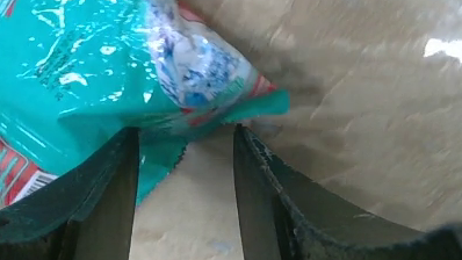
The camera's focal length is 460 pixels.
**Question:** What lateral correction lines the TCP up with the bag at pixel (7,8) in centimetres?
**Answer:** 5.1 centimeters left to line up with the bag.

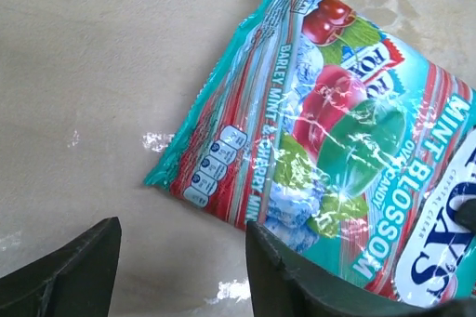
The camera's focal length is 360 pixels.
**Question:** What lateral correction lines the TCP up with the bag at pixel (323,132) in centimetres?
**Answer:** 6.3 centimeters right to line up with the bag.

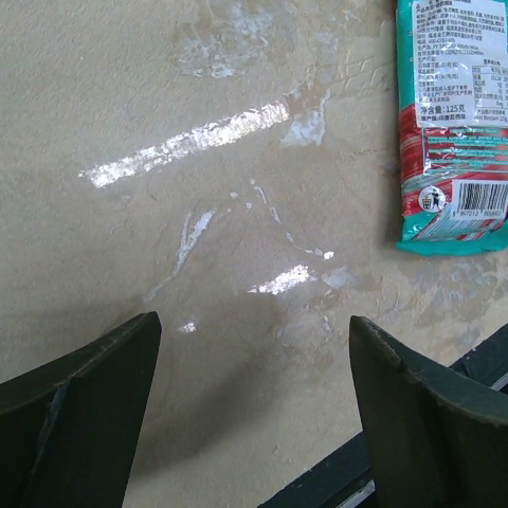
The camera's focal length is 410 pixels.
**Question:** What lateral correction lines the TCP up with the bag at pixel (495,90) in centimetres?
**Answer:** 11.0 centimeters right to line up with the bag.

